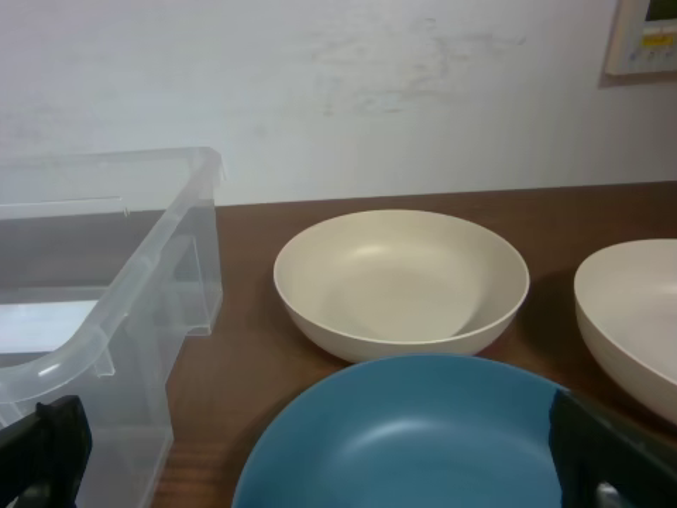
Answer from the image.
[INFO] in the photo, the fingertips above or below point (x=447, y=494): above
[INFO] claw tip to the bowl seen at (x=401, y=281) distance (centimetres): 35
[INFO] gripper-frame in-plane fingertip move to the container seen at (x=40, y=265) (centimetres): 27 left; 13 down
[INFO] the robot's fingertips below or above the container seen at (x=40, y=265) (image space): below
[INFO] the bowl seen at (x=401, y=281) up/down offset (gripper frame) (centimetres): 13 down
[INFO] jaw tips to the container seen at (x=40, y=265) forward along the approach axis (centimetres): 33
